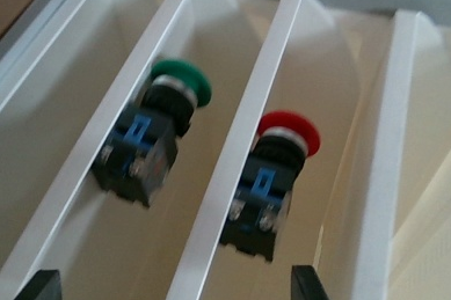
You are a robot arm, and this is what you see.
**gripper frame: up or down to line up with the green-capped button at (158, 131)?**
Up

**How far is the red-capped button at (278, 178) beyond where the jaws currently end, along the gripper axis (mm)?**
70 mm

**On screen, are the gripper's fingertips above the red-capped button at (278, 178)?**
No

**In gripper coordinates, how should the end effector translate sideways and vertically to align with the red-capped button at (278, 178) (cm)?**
4.8 cm to the right; 2.2 cm up

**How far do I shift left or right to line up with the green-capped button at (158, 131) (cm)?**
1.4 cm to the left

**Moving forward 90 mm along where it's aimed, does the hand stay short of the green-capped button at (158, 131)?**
No

